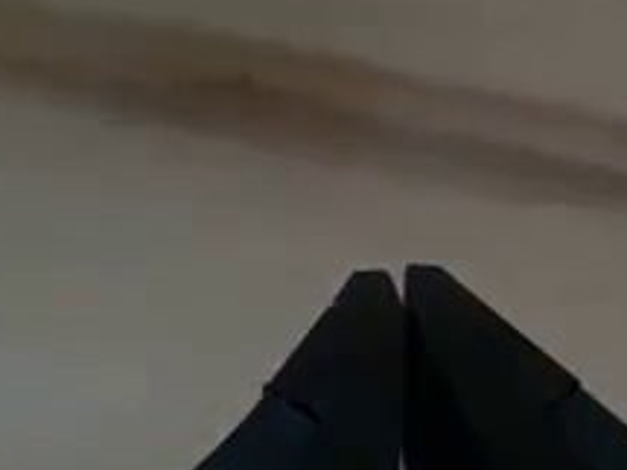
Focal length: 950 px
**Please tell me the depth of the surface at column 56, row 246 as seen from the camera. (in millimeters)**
125 mm

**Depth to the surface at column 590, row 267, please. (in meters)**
0.139 m

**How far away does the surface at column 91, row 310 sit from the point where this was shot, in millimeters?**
131 mm

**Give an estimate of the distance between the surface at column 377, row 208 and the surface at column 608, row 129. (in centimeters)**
3.3 cm

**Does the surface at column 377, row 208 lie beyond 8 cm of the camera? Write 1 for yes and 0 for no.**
1

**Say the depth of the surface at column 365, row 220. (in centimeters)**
13.0 cm

